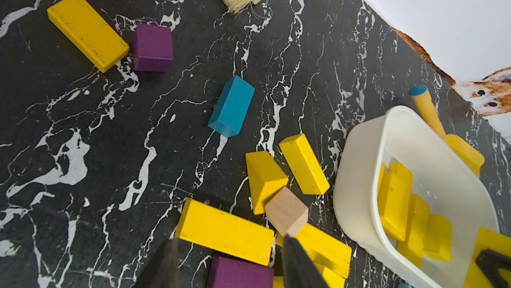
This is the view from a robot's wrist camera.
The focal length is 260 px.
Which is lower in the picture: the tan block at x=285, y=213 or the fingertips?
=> the fingertips
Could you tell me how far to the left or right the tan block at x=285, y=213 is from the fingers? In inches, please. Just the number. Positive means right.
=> +1.9
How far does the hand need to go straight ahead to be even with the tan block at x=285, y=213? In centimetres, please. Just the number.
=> 10.5
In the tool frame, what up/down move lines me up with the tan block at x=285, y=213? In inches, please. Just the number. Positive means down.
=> +3.9
